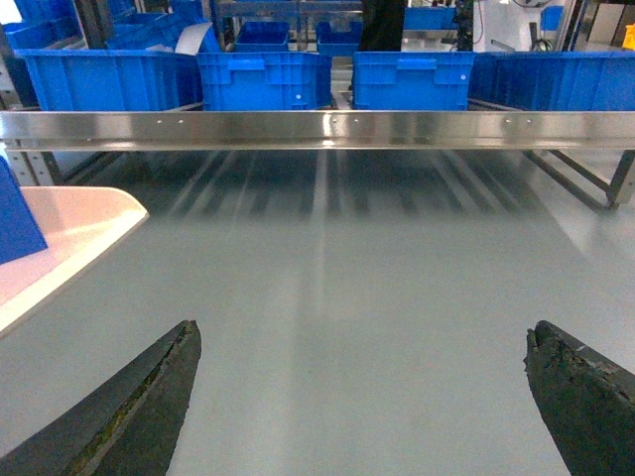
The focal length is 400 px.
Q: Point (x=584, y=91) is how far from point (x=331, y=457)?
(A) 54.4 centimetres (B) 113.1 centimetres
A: B
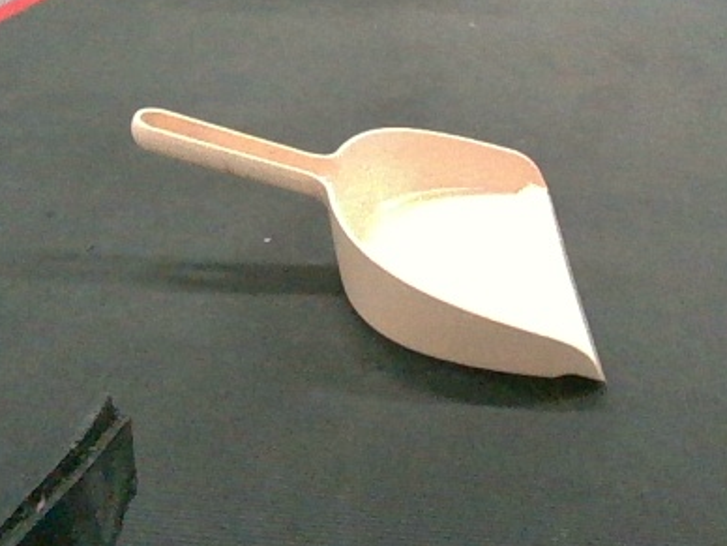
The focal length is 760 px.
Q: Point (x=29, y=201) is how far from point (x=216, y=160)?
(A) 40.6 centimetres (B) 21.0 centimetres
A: B
